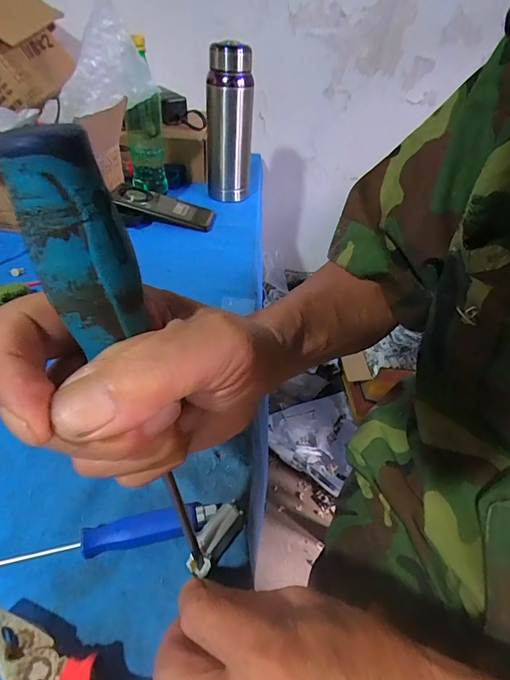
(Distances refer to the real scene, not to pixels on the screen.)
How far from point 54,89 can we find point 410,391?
82.1 centimetres

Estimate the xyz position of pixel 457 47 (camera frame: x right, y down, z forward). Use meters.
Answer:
(0.431, -0.623, 0.823)

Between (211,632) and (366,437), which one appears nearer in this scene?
(211,632)

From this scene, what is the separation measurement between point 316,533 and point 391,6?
45.31 inches

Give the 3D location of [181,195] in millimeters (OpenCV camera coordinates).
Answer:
(-134, -262, 701)

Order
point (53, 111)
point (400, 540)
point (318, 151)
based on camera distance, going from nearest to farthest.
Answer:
point (400, 540), point (53, 111), point (318, 151)

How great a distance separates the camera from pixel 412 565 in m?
0.291

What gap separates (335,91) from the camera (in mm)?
891

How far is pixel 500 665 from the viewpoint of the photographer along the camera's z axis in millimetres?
247

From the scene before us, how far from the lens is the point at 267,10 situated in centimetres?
82.7

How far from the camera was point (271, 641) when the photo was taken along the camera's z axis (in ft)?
0.569

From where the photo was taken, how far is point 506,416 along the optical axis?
24.1 centimetres

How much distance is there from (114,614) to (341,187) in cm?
101.4

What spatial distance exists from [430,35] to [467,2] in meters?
0.083

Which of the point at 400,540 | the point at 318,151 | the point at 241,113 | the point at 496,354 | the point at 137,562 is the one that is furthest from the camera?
the point at 318,151

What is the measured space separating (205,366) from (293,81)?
0.945 m

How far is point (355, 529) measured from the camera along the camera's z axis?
339mm

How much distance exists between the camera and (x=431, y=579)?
0.942ft

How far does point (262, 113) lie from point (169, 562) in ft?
3.043

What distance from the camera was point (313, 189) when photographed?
3.336ft

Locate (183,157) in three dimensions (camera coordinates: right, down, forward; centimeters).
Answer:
(-13.9, -35.6, 75.3)

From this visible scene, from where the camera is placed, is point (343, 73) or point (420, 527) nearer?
point (420, 527)

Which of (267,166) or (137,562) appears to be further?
(267,166)
